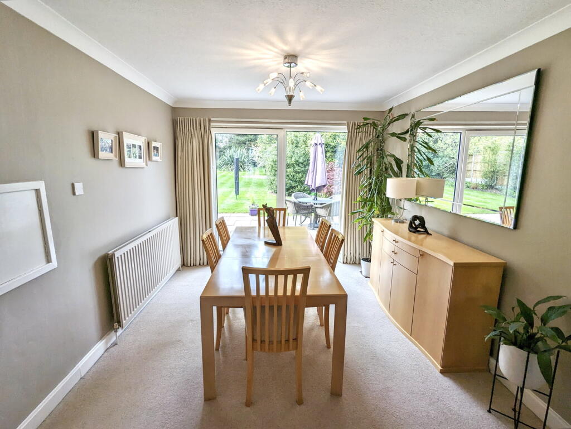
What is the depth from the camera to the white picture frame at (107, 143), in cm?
222.8
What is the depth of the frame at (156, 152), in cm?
314.0
